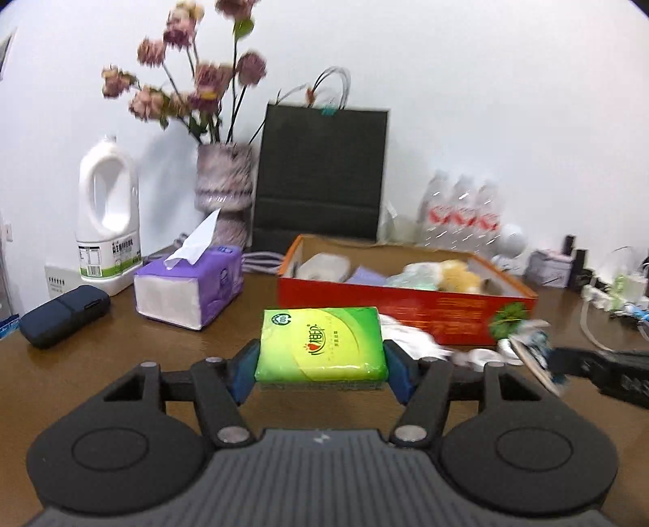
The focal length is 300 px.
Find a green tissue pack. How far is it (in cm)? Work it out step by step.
Pixel: (327, 344)
Edge pixels: (260, 347), (382, 344)
Apparent size = √((382 - 260)² + (347 - 344)²) = 122 px
Physical size ≈ 5.8 cm
Distance = focal length · physical size / apparent size = 300 · 5.8 / 122 = 14.3 cm
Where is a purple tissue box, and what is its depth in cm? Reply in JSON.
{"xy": [185, 295], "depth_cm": 31.3}
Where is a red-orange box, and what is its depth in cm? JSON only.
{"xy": [458, 319], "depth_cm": 32.8}
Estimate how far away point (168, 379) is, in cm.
8.9
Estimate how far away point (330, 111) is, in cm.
54.4
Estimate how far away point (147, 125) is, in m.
0.670
